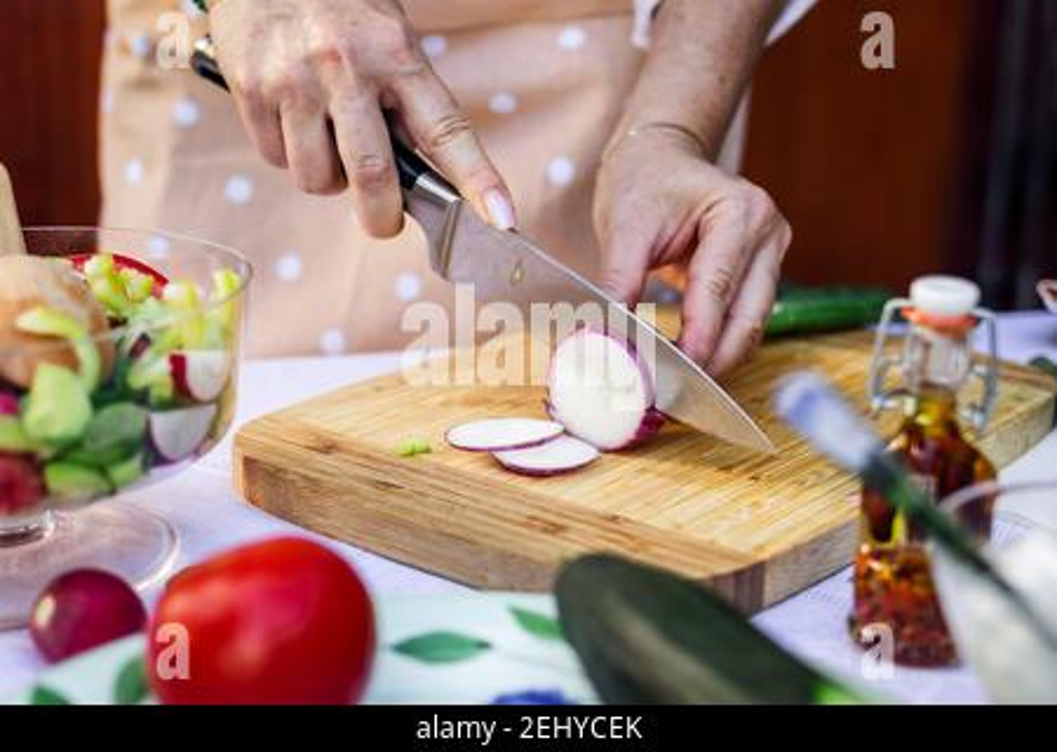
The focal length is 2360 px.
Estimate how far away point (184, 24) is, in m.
1.241
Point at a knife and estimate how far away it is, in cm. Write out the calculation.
Position in the image: (543, 283)
Edges: (196, 48), (773, 447)
Size in the image = sqrt((773 - 196)^2 + (447 - 48)^2) = 702 px
Physical size ≈ 29.9 cm
Distance = focal length * physical size / size in the image = 2360 * 29.9 / 702 = 100.5 cm
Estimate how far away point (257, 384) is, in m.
1.151
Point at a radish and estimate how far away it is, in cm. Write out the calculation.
Position in the image: (602, 391)
Edges: (564, 339), (640, 442)
Size in the image = sqrt((640 - 564)^2 + (442 - 339)^2) = 128 px
Physical size ≈ 5.5 cm
Distance = focal length * physical size / size in the image = 2360 * 5.5 / 128 = 101.4 cm
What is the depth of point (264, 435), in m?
1.012
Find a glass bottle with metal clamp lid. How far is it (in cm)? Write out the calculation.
Position in the image: (926, 461)
Edges: (898, 659), (950, 278)
Size in the image = sqrt((950 - 898)^2 + (659 - 278)^2) = 385 px
Physical size ≈ 13.3 cm
Distance = focal length * physical size / size in the image = 2360 * 13.3 / 385 = 81.5 cm
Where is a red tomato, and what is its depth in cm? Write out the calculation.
Position in the image: (264, 630)
Edges: (149, 645), (372, 616)
Size in the image = sqrt((372 - 149)^2 + (645 - 616)^2) = 225 px
Physical size ≈ 7.1 cm
Distance = focal length * physical size / size in the image = 2360 * 7.1 / 225 = 74.5 cm
